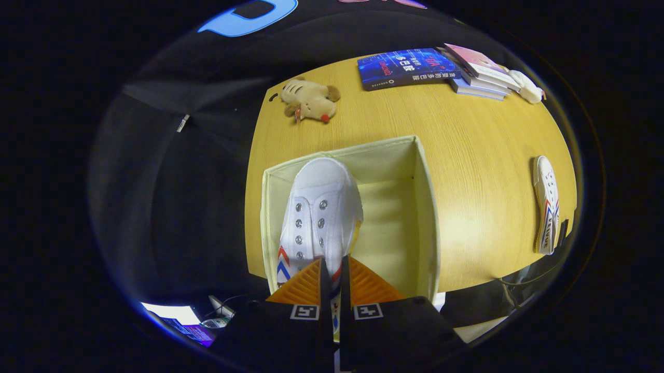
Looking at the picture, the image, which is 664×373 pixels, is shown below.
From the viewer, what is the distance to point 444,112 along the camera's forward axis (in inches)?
11.25

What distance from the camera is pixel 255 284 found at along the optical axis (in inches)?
29.30

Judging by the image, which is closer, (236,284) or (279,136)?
(279,136)

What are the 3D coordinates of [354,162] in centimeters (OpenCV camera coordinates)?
(2.1, -4.3, 20.5)

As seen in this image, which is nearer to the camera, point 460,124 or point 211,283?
point 460,124

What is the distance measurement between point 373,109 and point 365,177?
8.56 inches

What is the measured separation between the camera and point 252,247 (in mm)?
428

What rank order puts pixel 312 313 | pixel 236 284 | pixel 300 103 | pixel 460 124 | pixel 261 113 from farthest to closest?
pixel 236 284
pixel 261 113
pixel 300 103
pixel 460 124
pixel 312 313

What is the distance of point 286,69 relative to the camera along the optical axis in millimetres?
518

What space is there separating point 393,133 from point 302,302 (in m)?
0.360

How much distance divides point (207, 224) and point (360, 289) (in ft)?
2.664

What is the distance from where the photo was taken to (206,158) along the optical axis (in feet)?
2.081

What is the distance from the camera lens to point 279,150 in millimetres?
442

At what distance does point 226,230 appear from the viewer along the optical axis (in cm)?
68.7

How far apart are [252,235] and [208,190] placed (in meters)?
0.443

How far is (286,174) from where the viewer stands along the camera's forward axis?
0.220 m

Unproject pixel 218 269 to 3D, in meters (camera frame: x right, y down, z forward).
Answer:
(-0.578, 0.428, 0.596)

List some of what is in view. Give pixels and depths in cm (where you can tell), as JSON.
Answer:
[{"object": "plush toy", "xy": [310, 100], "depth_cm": 35.6}, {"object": "open box", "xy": [428, 217]}, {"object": "white shoe", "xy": [319, 217], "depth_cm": 15.0}]
